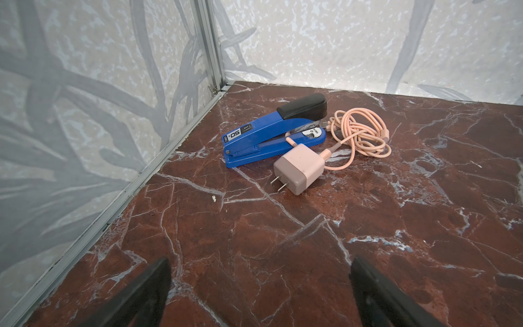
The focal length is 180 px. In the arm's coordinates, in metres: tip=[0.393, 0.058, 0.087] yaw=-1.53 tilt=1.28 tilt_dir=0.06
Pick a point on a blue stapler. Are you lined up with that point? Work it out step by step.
Blue stapler: at (255, 142)
Where the gripper would land, going straight down: (265, 305)
Offset right in the picture ≈ -0.008 m
Offset up in the picture ≈ 0.156 m
Picture right, in the arm's axes = (cos(yaw), sin(yaw)) = (cos(-1.53), sin(-1.53)) = (0.041, -0.999)
Picture up, in the arm's axes = (-sin(yaw), cos(yaw)) = (0.999, 0.041)
Move = offset right · picture right + offset up · picture up = -0.008 · (0.041, -0.999) + 0.156 · (0.999, 0.041) = (0.156, 0.014) m
Goal = tip + move = (0.393, 0.058) + (0.156, 0.014) = (0.549, 0.072) m
Distance to move = √(0.156² + 0.014²) = 0.157 m
Lined up (within 0.02 m)? 0.157 ≥ 0.02, so no
